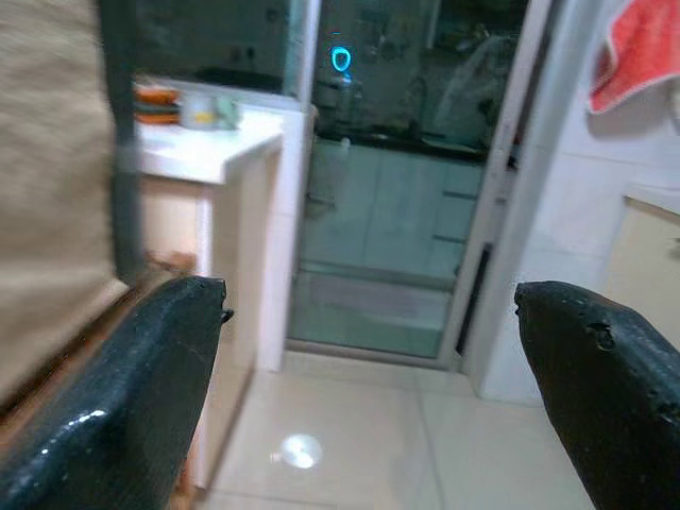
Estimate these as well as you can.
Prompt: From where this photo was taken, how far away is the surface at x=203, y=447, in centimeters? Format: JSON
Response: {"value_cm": 81.4}

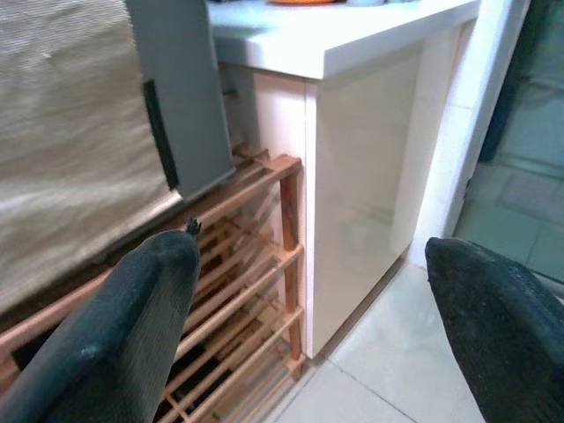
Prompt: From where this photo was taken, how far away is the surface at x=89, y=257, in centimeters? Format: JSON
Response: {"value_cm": 32.0}

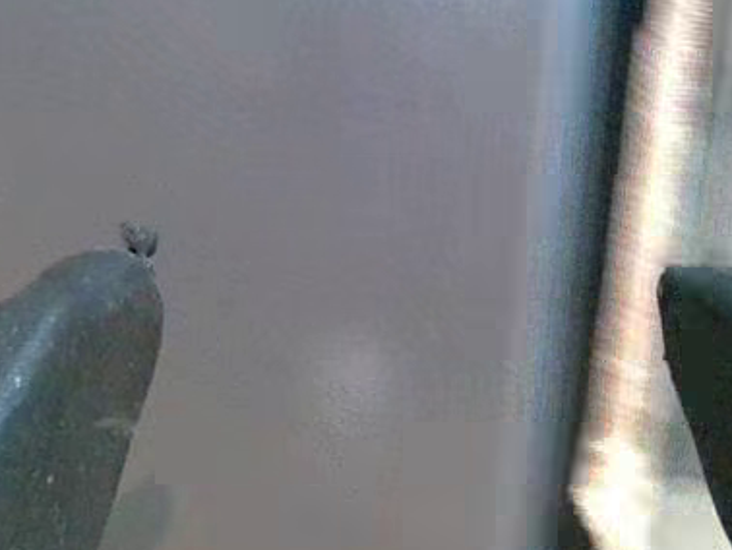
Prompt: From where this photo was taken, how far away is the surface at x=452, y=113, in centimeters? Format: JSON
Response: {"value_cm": 21.0}

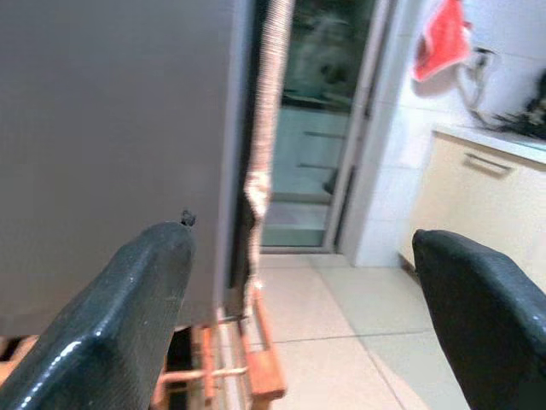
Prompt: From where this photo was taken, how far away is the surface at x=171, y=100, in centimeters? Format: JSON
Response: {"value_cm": 26.8}

